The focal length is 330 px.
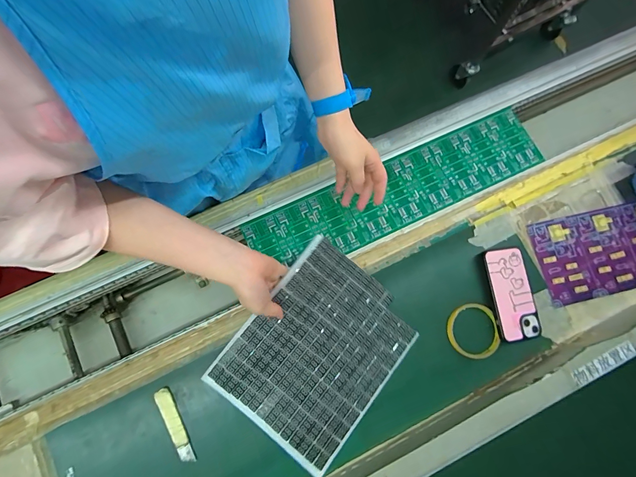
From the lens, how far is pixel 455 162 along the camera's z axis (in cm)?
60.7

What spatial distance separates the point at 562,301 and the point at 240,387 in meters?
0.54

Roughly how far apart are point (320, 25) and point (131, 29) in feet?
0.84

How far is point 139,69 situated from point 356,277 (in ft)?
1.28

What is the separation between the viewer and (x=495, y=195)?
0.58 meters

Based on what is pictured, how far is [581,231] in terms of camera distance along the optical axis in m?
0.57

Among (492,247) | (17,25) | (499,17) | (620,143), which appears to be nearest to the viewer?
(17,25)

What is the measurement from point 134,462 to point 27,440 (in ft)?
0.51

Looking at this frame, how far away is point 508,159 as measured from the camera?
61.3cm

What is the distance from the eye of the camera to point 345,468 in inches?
18.63

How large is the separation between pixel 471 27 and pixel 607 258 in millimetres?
1229

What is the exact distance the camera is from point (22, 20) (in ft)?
0.52

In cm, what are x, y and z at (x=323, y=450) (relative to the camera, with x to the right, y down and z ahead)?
(0.7, 30.4, 47.4)

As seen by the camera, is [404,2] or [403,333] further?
[404,2]

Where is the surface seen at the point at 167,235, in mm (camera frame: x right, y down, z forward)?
(-171, -4, 376)

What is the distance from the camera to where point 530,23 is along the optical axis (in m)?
1.44

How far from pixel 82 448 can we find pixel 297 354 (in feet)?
1.10

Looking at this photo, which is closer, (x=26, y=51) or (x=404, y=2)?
(x=26, y=51)

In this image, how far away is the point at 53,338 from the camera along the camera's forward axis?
593mm

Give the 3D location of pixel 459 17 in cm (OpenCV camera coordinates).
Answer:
(60.4, -94.3, 141.0)

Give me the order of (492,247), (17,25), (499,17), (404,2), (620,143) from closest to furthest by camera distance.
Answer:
(17,25)
(492,247)
(620,143)
(499,17)
(404,2)

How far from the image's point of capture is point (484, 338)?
0.53 metres
